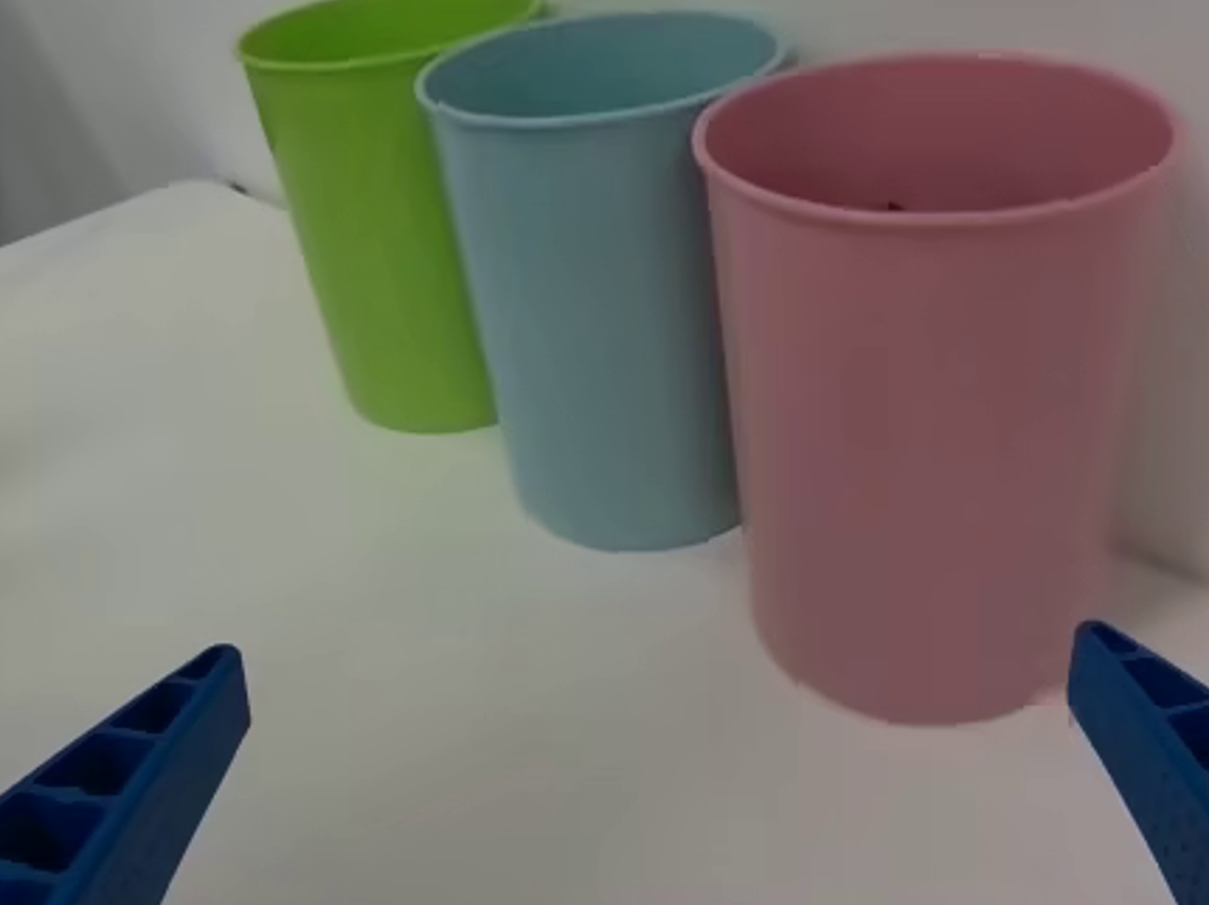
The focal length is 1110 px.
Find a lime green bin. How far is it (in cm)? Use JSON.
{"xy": [338, 105], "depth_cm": 53.6}
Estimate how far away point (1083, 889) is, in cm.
36.6
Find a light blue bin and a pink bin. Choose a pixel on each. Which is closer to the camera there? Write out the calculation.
Light blue bin: pixel (577, 192), depth ≈ 43.6 cm
Pink bin: pixel (929, 330), depth ≈ 33.9 cm
Comparison: 33.9 < 43.6
Closer: pink bin
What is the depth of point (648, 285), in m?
0.460
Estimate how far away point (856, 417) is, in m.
0.369
